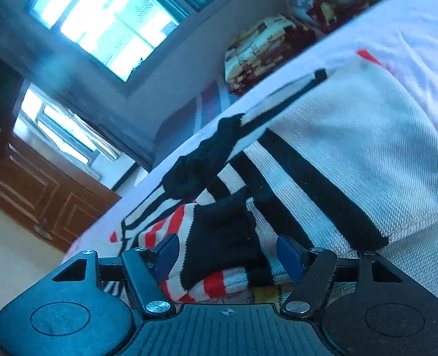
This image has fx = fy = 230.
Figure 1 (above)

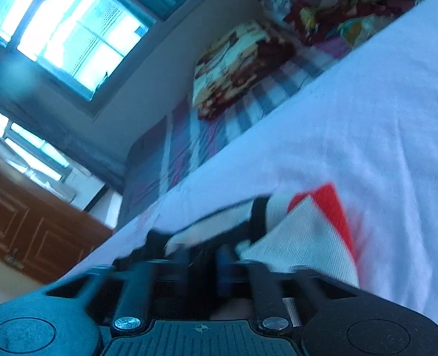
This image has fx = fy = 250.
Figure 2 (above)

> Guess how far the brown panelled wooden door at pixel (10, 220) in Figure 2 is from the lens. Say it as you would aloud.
one thousand six hundred seventy-three millimetres
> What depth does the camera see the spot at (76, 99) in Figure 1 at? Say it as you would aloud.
one thousand five hundred nineteen millimetres
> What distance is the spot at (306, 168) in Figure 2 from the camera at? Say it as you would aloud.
two hundred four millimetres
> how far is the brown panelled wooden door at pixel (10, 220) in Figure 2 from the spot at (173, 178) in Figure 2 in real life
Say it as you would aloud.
one thousand eight hundred fifty millimetres
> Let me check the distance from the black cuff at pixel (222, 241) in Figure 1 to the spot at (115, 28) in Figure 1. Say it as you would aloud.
two thousand two hundred eight millimetres
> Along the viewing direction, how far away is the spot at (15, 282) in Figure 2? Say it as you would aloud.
one thousand five hundred three millimetres
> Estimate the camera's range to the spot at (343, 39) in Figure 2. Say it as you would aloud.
seven hundred twelve millimetres
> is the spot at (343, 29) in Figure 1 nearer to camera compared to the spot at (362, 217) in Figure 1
no
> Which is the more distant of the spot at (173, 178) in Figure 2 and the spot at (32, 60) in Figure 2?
the spot at (32, 60) in Figure 2
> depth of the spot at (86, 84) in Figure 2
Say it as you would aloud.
one thousand six hundred twenty-seven millimetres
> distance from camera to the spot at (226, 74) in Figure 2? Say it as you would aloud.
nine hundred sixty-three millimetres
